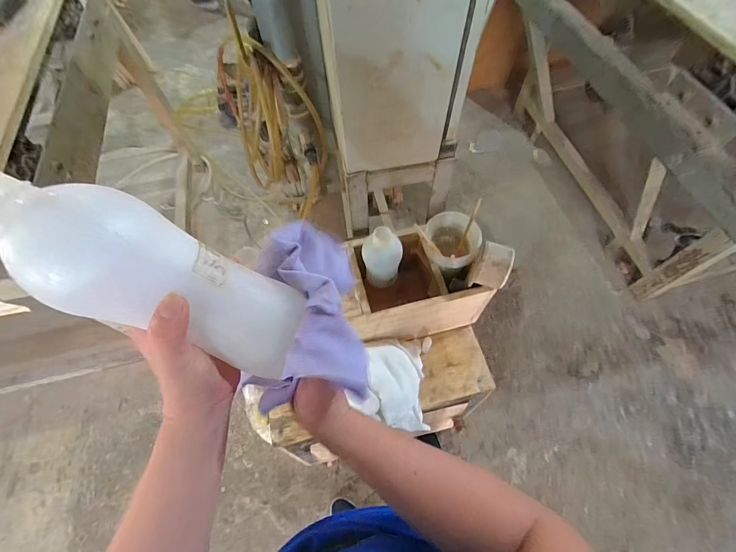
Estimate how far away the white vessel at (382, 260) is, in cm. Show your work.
Edge pixels: (382, 225), (382, 288)
Physical span ~ 12.8 cm
Apparent span = 288 - 225 = 63 px
Focal length ~ 340 px
Depth = focal length * physical span / apparent span = 340 * 12.8 / 63 = 69.1 cm
